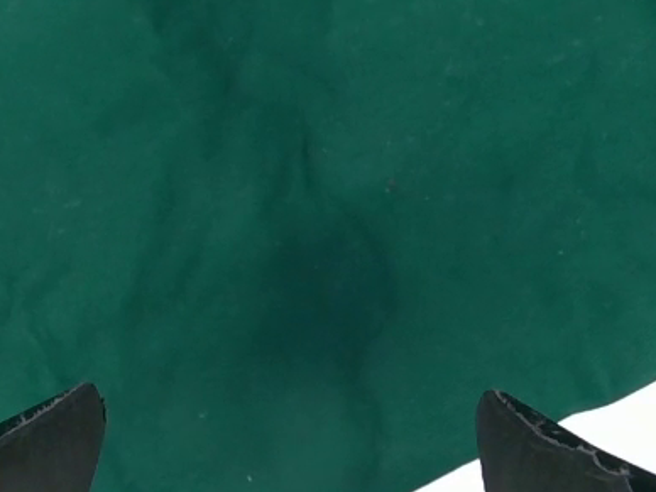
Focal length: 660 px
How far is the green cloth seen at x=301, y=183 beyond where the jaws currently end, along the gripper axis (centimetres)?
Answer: 11 cm
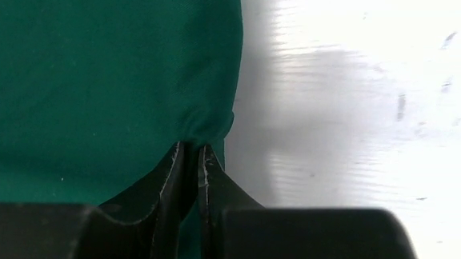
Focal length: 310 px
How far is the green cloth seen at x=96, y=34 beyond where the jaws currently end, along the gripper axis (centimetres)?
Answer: 10 cm
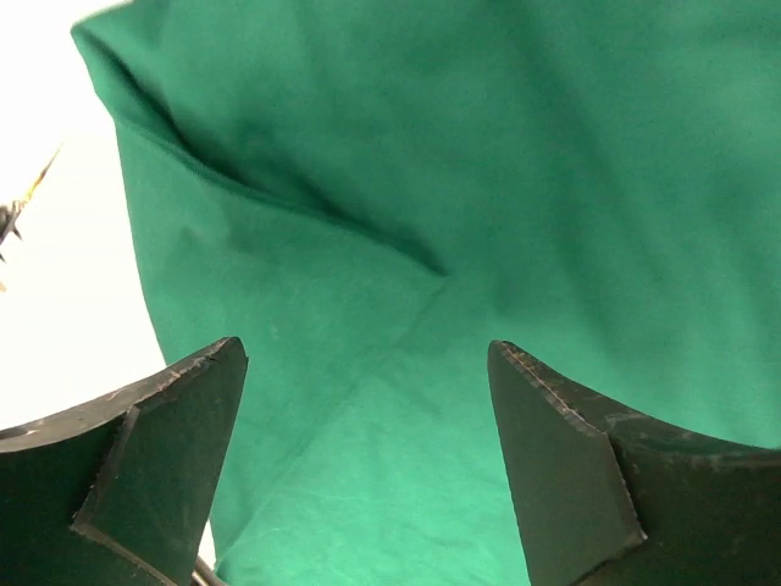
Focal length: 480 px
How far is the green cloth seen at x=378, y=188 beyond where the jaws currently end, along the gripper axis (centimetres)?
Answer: 5 cm
